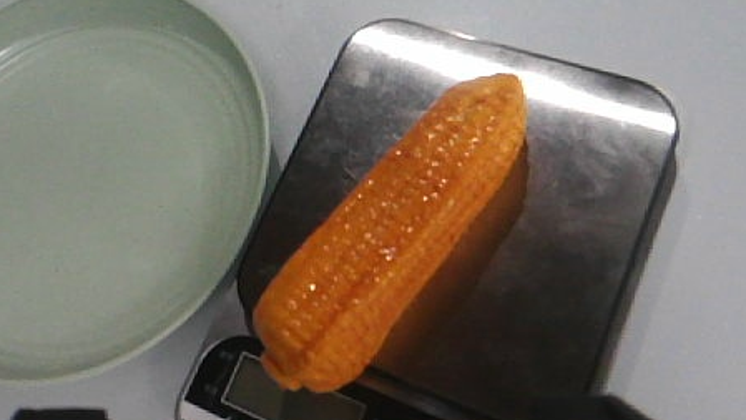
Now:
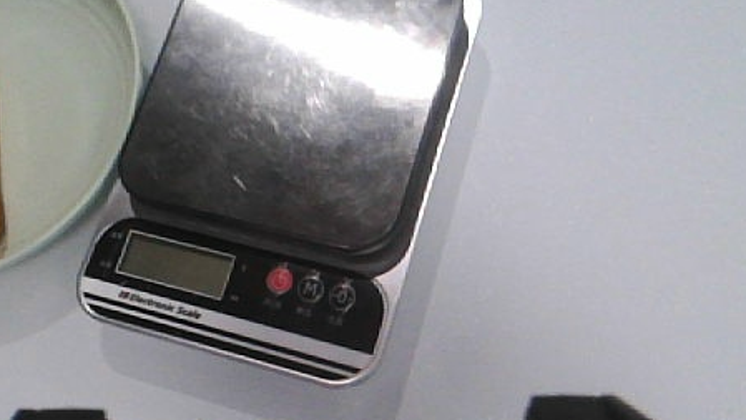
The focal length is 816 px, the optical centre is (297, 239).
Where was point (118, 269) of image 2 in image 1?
[225, 399]
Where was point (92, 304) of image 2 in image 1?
out of view
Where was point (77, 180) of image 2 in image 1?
[183, 273]
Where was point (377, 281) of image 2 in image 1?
out of view
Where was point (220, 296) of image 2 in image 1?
out of view
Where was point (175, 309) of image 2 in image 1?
out of view
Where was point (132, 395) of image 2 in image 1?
out of view
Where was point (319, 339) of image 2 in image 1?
out of view
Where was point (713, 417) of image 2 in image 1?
out of view
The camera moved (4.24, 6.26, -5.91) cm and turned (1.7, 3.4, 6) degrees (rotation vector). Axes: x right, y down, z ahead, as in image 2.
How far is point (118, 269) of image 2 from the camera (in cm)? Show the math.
In image 1: (225, 399)
Lens distortion: small
Corrected for the turn = (225, 399) rotated by (-1.7, -3.4, -6) degrees = (194, 435)
Disparity in y = 435 - 269 = 166 px
Pixels from centre = 435 - 239 = 196 px
Depth = (focal length * move down - pixels from centre * move ahead) / disparity = (816 * 6.26 - 196 * (-5.91)) / 166 = (5108.16 - (-1158.36)) / 166 = 6266.52 / 166 = 37.8 cm
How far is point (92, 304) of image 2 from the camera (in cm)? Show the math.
In image 1: out of view, so can't triangulate
Estimated depth ≈ 37.3 cm
